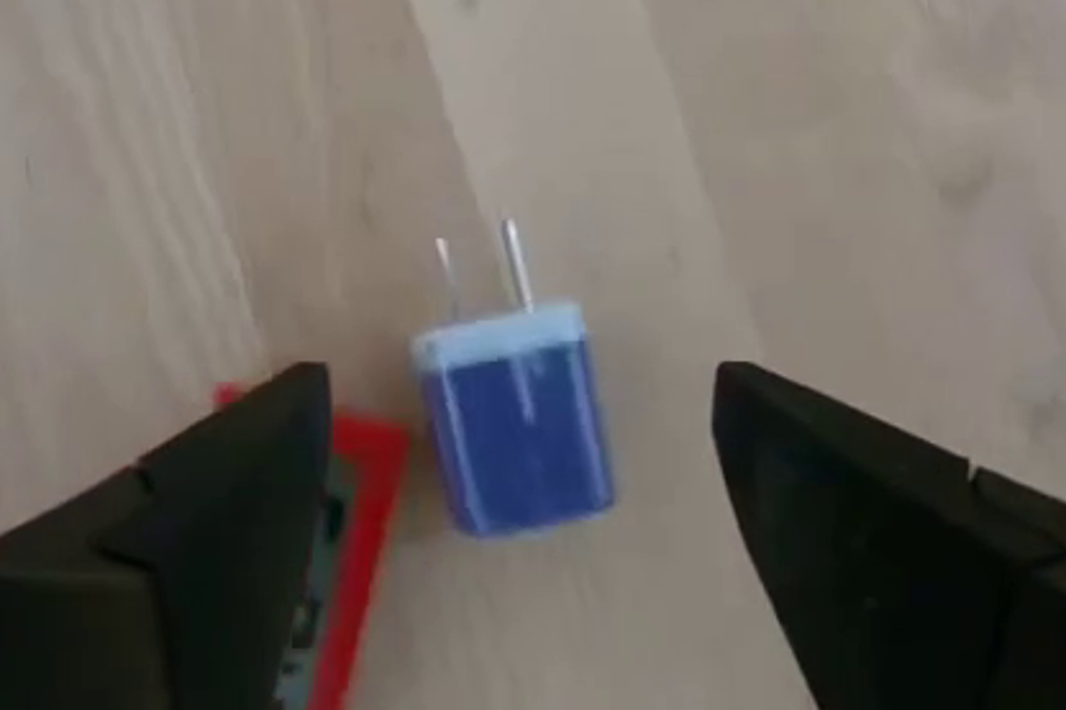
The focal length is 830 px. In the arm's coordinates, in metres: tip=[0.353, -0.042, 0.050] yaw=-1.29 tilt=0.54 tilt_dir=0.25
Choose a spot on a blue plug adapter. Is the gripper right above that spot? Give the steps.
Blue plug adapter: pixel (511, 424)
Spot straight below the gripper: (502, 392)
Error right in the image ~ 0.002 m
Error up in the image ~ -0.005 m
Image right, in the arm's axes = (cos(yaw), sin(yaw)) = (cos(-1.29), sin(-1.29)) = (0.277, -0.961)
Image up, in the arm's axes = (-sin(yaw), cos(yaw)) = (0.961, 0.277)
Move = error right * image right + error up * image up = 0.002 * (0.277, -0.961) + (-0.005) * (0.961, 0.277) = (-0.004, -0.003) m
Target = tip + move = (0.353, -0.042) + (-0.004, -0.003) = (0.349, -0.045) m
Length of the move = sqrt((-0.004)**2 + (-0.003)**2) = 0.005 m
Lined up (within 0.02 m)? 0.005 < 0.02, so yes
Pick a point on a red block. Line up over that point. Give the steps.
Red block: pixel (339, 554)
Spot straight below the gripper: (502, 392)
Error right in the image ~ -0.028 m
Error up in the image ~ -0.027 m
Image right, in the arm's axes = (cos(yaw), sin(yaw)) = (cos(-1.29), sin(-1.29)) = (0.277, -0.961)
Image up, in the arm's axes = (-sin(yaw), cos(yaw)) = (0.961, 0.277)
Move = error right * image right + error up * image up = -0.028 * (0.277, -0.961) + (-0.027) * (0.961, 0.277) = (-0.034, 0.019) m
Target = tip + move = (0.353, -0.042) + (-0.034, 0.019) = (0.319, -0.023) m
Length of the move = sqrt((-0.034)**2 + 0.019**2) = 0.039 m
Lined up before moving (within 0.02 m)? 0.039 >= 0.02, so no
